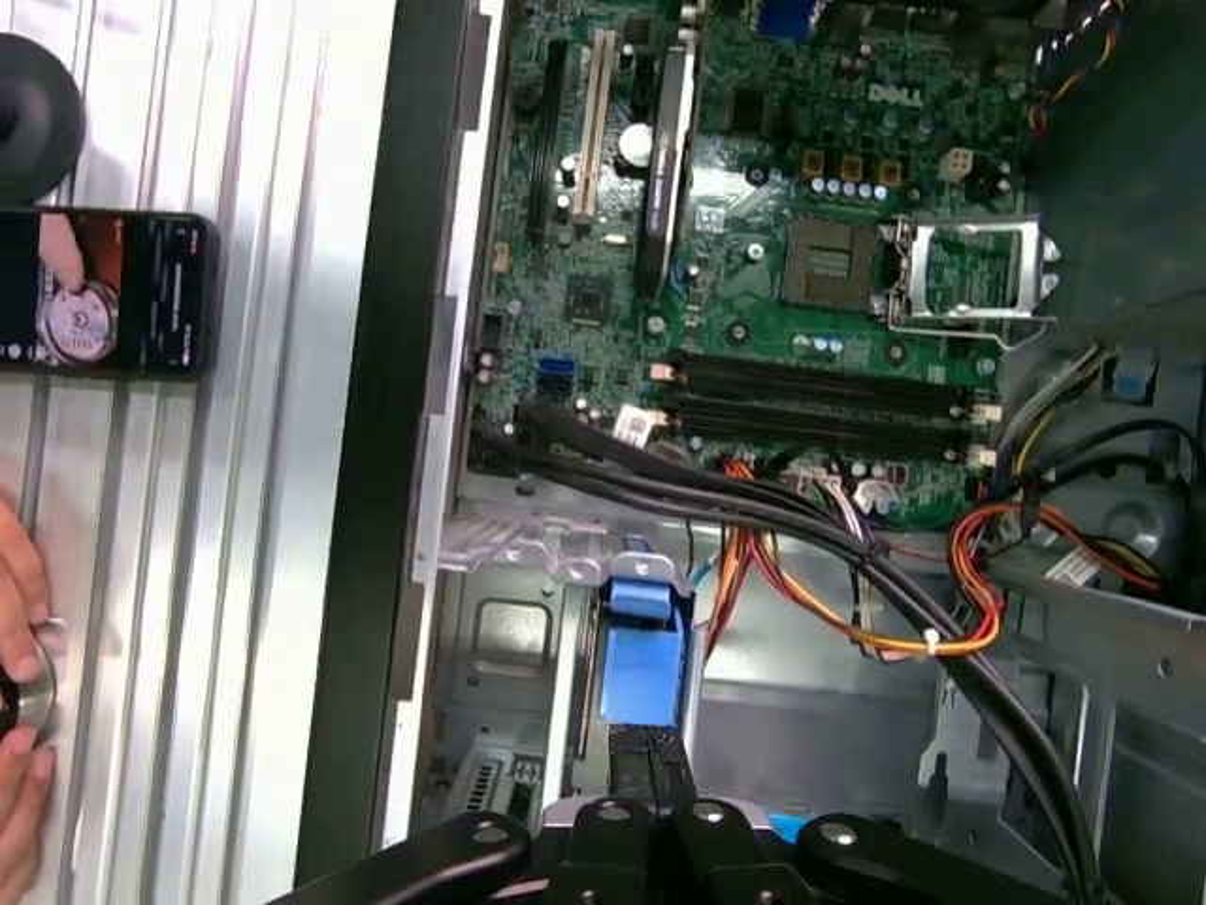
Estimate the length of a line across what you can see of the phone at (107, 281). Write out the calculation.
Physical size ≈ 7.8 cm
Endpoints: (103, 375), (111, 211)
Apparent size = √((111 - 103)² + (375 - 211)²) = 164 px
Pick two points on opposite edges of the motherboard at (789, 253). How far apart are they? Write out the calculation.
Physical size ≈ 25.0 cm
Endpoints: (491, 222), (1044, 281)
Apparent size = √((1044 - 491)² + (281 - 222)²) = 556 px
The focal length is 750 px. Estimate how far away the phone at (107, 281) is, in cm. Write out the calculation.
Distance from the camera = focal length · physical size / apparent size = 750 · 7.8 / 164 = 35.7 cm
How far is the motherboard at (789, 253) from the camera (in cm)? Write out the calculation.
Distance from the camera = focal length · physical size / apparent size = 750 · 25.0 / 556 = 33.7 cm
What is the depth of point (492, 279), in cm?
34.9
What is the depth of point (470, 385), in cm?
35.0
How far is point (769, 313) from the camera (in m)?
0.351
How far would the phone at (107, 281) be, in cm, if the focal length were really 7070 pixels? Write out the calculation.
Distance from the camera = focal length · physical size / apparent size = 7070 · 7.8 / 164 = 336.3 cm
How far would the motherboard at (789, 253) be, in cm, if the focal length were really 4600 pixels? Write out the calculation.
Distance from the camera = focal length · physical size / apparent size = 4600 · 25.0 / 556 = 206.8 cm
